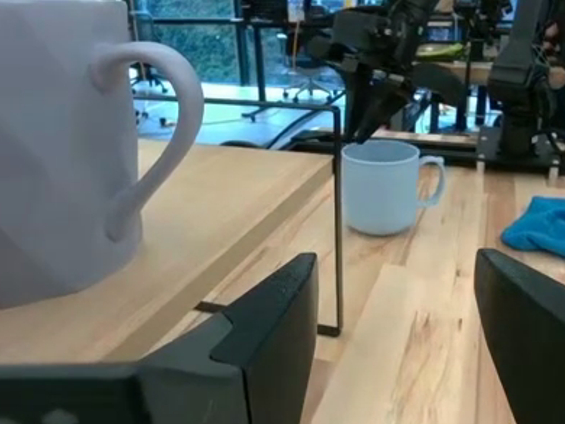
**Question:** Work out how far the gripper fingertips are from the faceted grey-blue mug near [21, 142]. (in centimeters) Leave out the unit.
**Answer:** 11.9

